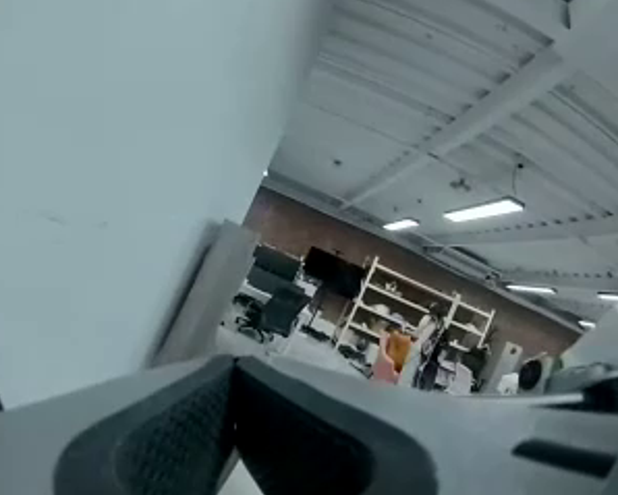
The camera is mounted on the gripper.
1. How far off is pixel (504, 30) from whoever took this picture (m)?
Maybe 1.418 m.
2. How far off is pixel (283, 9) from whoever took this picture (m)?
Maybe 0.726 m.
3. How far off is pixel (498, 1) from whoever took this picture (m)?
Maybe 1.121 m.
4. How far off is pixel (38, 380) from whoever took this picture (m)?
Maybe 0.341 m.
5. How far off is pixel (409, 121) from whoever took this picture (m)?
Maybe 2.742 m.
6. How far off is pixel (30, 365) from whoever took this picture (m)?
Maybe 0.312 m.
